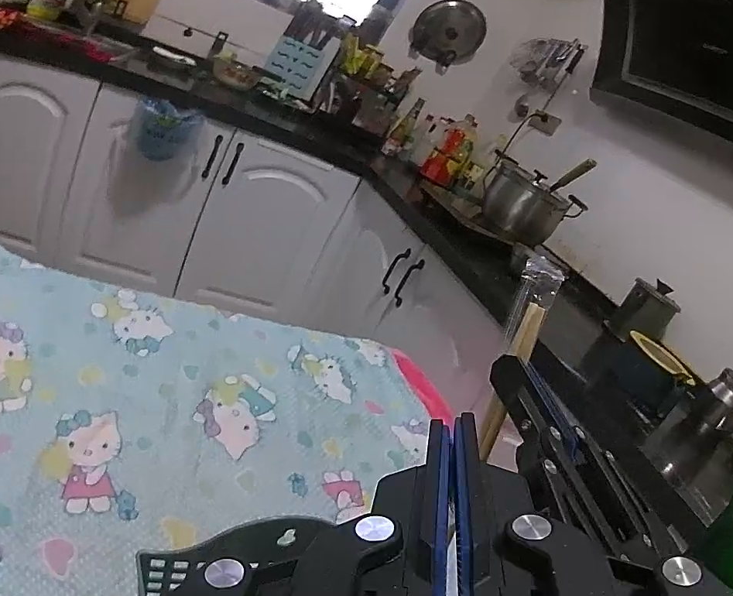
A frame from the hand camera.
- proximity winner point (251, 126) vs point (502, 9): point (251, 126)
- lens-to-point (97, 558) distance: 0.3 m
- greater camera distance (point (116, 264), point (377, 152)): point (377, 152)
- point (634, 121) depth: 1.3 m
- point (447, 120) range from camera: 1.7 m
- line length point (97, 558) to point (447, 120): 1.7 m
